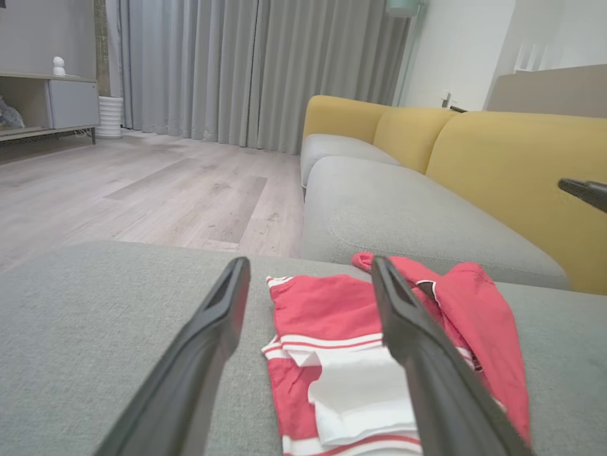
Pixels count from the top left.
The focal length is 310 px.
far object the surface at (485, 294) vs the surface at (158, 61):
The surface at (158, 61).
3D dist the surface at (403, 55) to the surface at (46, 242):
11.4 ft.
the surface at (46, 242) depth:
3.5 ft.
